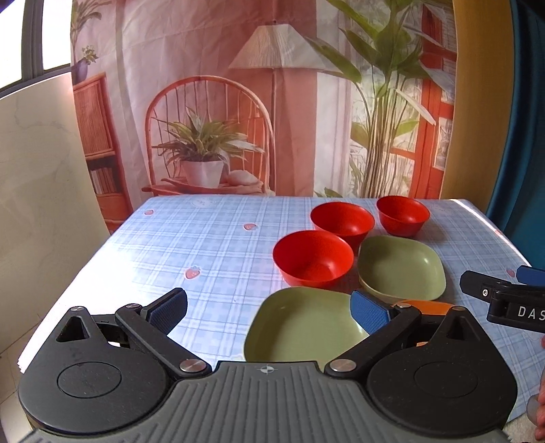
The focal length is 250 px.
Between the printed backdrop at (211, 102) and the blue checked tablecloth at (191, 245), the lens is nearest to the blue checked tablecloth.
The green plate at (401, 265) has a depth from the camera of 37.9 cm.
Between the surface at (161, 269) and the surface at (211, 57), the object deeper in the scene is the surface at (211, 57).
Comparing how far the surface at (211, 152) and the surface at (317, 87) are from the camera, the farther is the surface at (211, 152).
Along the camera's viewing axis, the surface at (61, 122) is 68.2 cm out.
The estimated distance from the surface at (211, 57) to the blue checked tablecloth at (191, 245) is 46.1 cm.
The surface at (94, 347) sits 5.7 cm from the camera.
